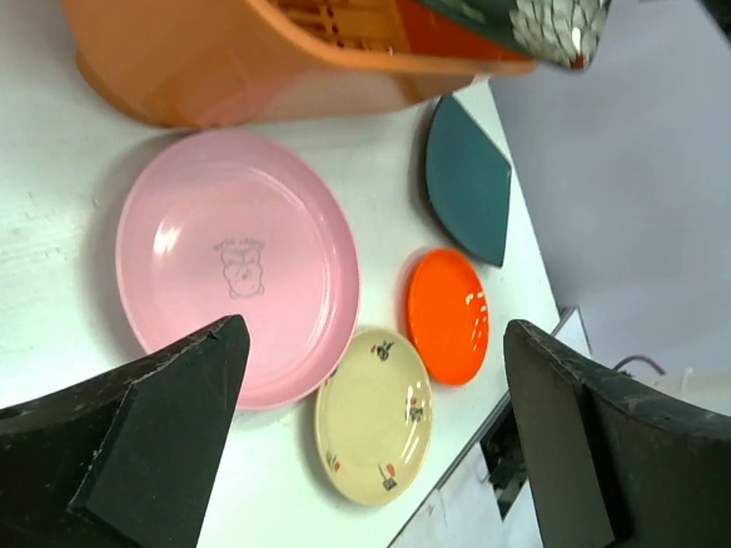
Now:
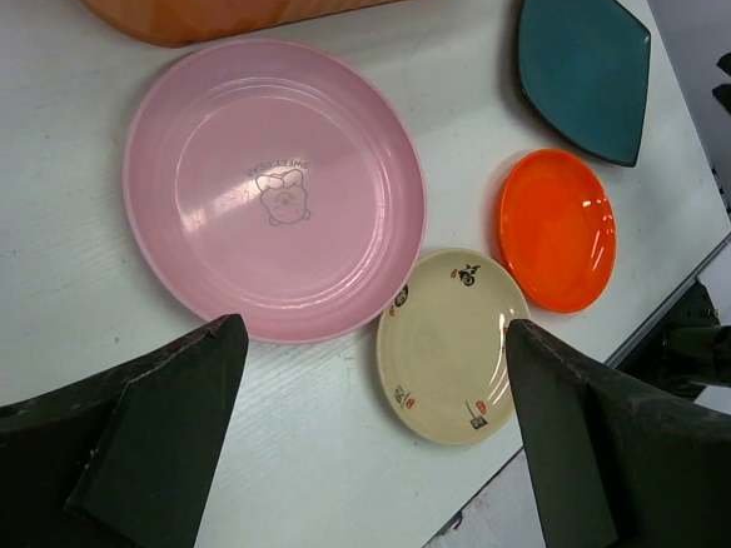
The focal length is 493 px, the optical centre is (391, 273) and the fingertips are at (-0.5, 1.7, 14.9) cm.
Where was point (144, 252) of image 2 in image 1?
[124, 307]
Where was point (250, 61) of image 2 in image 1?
[230, 150]
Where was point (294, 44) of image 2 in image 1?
[270, 142]
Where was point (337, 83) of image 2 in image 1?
[297, 177]
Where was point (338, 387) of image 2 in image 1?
[277, 452]
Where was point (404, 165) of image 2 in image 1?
[344, 252]
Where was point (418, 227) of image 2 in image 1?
[354, 305]
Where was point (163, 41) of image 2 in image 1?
[150, 120]
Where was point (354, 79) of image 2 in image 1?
[311, 176]
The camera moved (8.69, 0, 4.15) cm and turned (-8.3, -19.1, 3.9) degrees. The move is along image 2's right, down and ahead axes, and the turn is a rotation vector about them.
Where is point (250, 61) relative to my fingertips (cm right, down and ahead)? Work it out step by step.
In image 1: (230, 150)
Lens distortion: small
With the camera's turn undone = (230, 150) rotated by (8.3, 19.1, -3.9) degrees = (386, 85)
Parallax in x = 386 - 250 = 136 px
Pixels from centre = 386 - 391 = -5 px
Depth = (focal length * move right - pixels from centre * move ahead) / parallax = (493 * 8.69 - (-5) * 4.15) / 136 = (4284.17 - (-20.75)) / 136 = 4304.92 / 136 = 31.7 cm
Right of the camera = (x - centre x) * depth / focal length = (250 - 391) * 31.7 / 493 = -9.1 cm
Down from the camera = (y - centre y) * depth / focal length = (61 - 273) * 31.7 / 493 = -13.6 cm
Offset = (right, down, depth) - fingertips = (-9.1, -13.6, 31.7) - (-0.5, 1.7, 14.9) = (-8.6, -15.3, 16.8) cm
Would closing now pinch that exact spot? no
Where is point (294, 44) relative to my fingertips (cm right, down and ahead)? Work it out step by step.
In image 1: (270, 142)
Lens distortion: small
With the camera's turn undone = (270, 142) rotated by (8.3, 19.1, -3.9) degrees = (424, 70)
Parallax in x = 424 - 294 = 130 px
Pixels from centre = 424 - 391 = 33 px
Depth = (focal length * move right - pixels from centre * move ahead) / parallax = (493 * 8.69 - 33 * 4.15) / 130 = (4284.17 - 136.95) / 130 = 4147.22 / 130 = 31.9 cm
Right of the camera = (x - centre x) * depth / focal length = (294 - 391) * 31.9 / 493 = -6.3 cm
Down from the camera = (y - centre y) * depth / focal length = (44 - 273) * 31.9 / 493 = -14.8 cm
Offset = (right, down, depth) - fingertips = (-6.3, -14.8, 31.9) - (-0.5, 1.7, 14.9) = (-5.8, -16.5, 17.0) cm
Would closing now pinch that exact spot? no
